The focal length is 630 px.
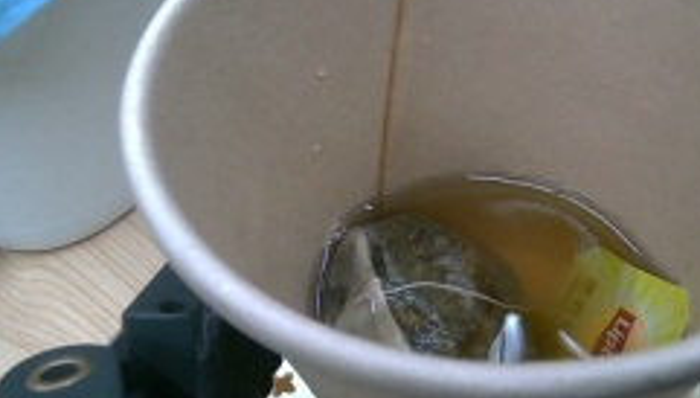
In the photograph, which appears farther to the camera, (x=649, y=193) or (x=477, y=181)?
(x=477, y=181)

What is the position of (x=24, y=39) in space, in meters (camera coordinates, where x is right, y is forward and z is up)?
(-0.126, 0.262, 0.063)

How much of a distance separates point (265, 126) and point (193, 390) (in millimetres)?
37

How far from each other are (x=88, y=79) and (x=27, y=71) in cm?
2.8

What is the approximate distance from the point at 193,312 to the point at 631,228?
0.08 m

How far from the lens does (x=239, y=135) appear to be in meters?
0.09

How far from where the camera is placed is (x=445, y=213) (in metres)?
0.13

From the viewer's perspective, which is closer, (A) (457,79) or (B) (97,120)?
(A) (457,79)

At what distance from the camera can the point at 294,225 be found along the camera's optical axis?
0.11 m

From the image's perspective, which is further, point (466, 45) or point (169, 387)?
point (466, 45)

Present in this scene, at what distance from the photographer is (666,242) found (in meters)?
0.10

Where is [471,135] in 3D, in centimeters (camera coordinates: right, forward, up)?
(2.4, 12.2, 1.3)

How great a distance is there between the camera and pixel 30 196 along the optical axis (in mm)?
315

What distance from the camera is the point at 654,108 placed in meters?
0.09

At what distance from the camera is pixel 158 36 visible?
0.07 m

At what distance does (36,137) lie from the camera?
0.966 feet

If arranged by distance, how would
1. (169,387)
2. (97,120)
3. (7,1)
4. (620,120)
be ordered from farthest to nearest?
(97,120) > (7,1) > (620,120) > (169,387)

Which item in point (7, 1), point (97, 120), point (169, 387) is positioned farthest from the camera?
point (97, 120)

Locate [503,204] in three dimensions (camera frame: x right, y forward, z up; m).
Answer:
(0.032, 0.128, -0.001)

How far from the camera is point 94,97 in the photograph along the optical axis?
30.2 cm

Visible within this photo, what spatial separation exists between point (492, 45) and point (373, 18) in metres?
0.02

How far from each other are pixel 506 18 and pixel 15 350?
0.29m

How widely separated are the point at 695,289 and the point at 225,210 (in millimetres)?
70
